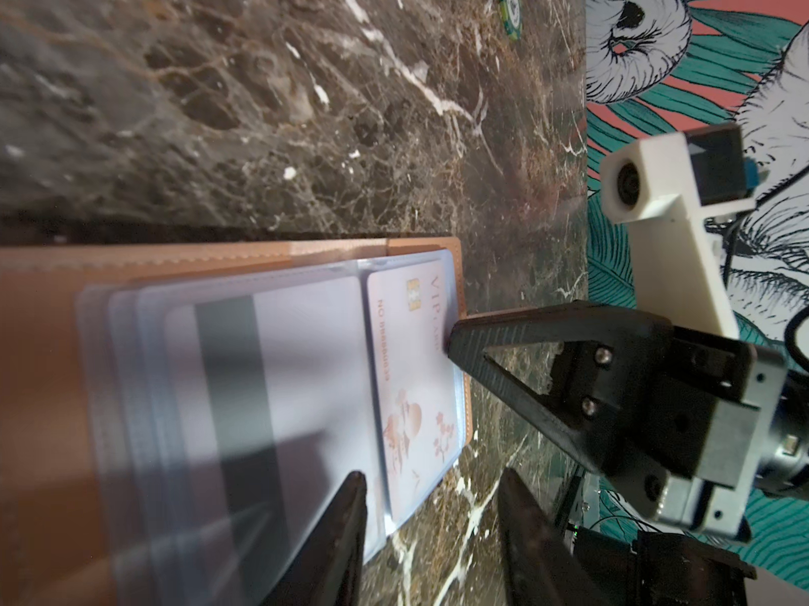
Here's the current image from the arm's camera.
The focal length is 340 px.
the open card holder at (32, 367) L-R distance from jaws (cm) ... left: 6.7
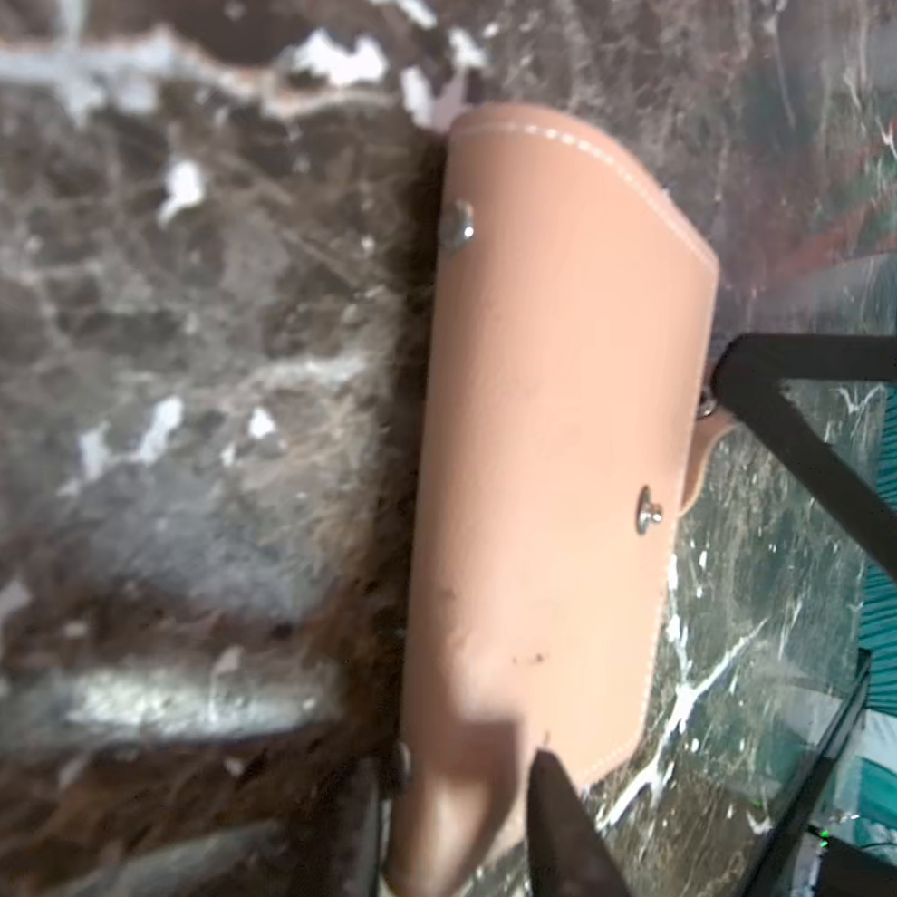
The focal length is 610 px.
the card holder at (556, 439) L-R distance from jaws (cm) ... right: 1.8
